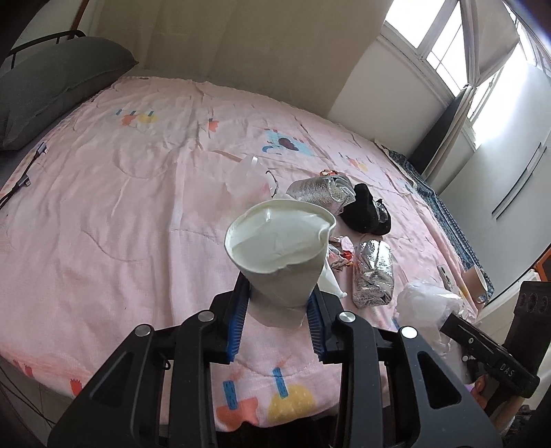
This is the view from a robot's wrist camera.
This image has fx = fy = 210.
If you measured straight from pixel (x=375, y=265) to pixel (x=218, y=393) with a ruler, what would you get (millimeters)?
216 millimeters.

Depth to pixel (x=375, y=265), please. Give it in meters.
0.235 meters.

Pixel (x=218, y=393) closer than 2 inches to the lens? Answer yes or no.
No.

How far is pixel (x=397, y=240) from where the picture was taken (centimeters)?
38.9 centimeters.

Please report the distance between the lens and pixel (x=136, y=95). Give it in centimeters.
38.2 centimeters.

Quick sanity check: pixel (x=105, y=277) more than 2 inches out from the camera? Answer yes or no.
Yes.

